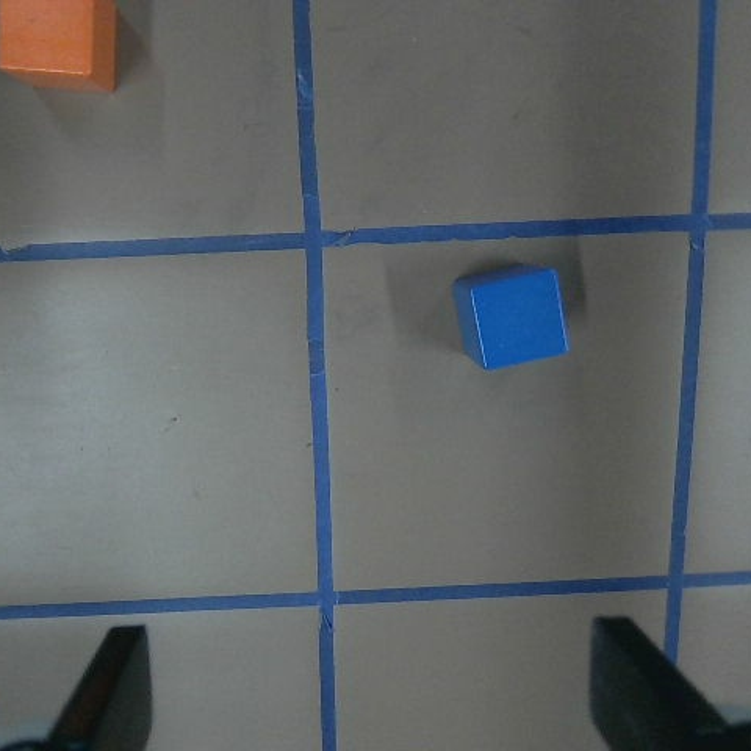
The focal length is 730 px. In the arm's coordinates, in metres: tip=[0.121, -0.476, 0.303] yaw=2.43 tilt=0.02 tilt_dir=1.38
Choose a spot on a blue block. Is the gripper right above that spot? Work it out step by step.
Blue block: at (512, 319)
Going straight down, the gripper lands at: (326, 403)
Offset right in the image ≈ 0.104 m
Offset up in the image ≈ 0.054 m
Image right, in the arm's axes = (cos(yaw), sin(yaw)) = (cos(2.43), sin(2.43)) = (-0.757, 0.653)
Image up, in the arm's axes = (-sin(yaw), cos(yaw)) = (-0.653, -0.757)
Move = offset right × image right + offset up × image up = 0.104 × (-0.757, 0.653) + 0.054 × (-0.653, -0.757) = (-0.114, 0.027) m
New position = tip + move = (0.121, -0.476) + (-0.114, 0.027) = (0.007, -0.449) m
Length of the move = √((-0.114)² + 0.027²) = 0.117 m
Lined up (within 0.02 m)? 0.117 ≥ 0.02, so no
